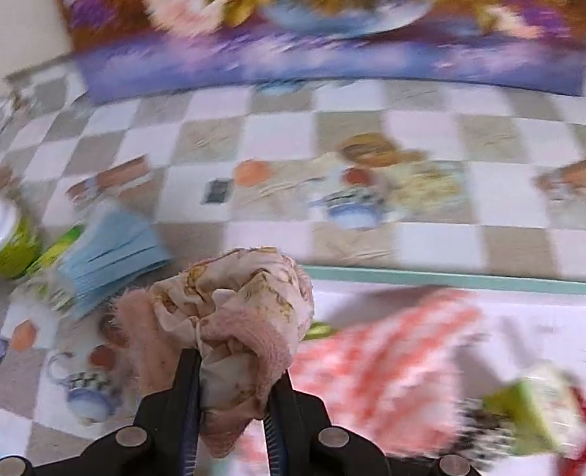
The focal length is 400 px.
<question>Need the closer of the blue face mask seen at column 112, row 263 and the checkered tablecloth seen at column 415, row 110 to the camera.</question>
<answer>the blue face mask</answer>
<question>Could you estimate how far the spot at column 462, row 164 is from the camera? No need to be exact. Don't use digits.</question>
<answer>thirty-two centimetres</answer>
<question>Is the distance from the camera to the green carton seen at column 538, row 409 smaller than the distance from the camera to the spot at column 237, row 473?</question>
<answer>yes</answer>
